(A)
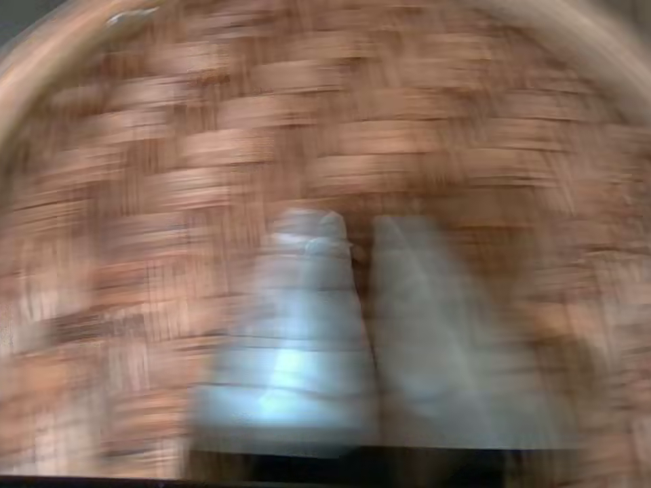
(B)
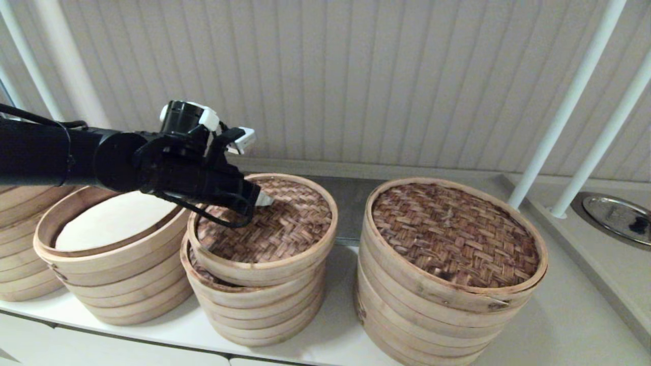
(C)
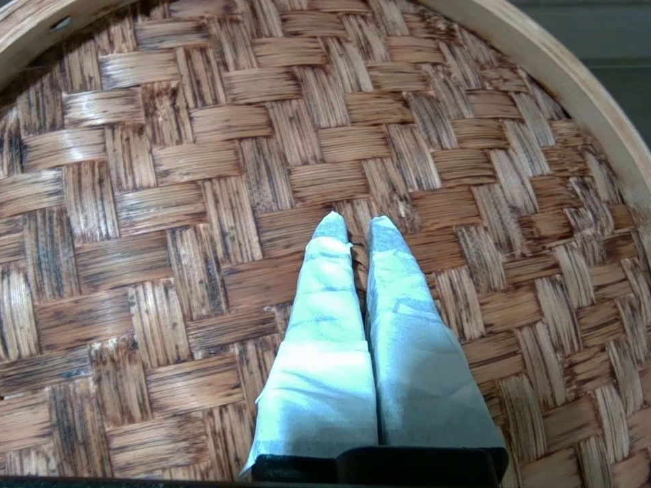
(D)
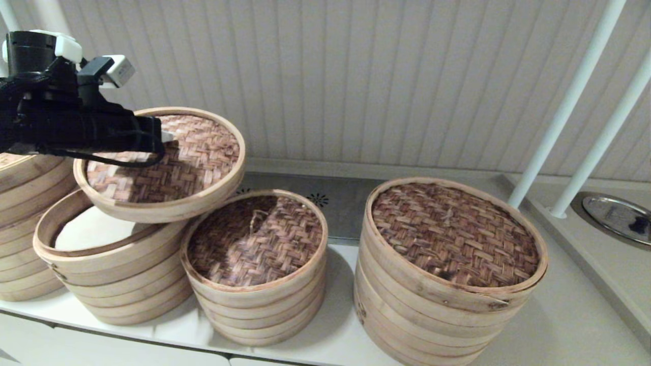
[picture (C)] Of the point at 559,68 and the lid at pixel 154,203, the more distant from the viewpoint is the point at 559,68.
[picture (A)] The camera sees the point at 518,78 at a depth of sixteen centimetres.
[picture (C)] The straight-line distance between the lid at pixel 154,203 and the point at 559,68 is fifteen centimetres.
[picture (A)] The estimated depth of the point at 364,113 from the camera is fifteen centimetres.
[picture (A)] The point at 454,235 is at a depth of thirteen centimetres.
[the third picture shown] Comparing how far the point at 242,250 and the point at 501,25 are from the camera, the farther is the point at 501,25.
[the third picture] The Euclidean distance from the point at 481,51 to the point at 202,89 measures ten centimetres.
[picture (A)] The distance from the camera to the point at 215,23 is sixteen centimetres.
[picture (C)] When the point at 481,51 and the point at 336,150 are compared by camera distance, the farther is the point at 481,51.
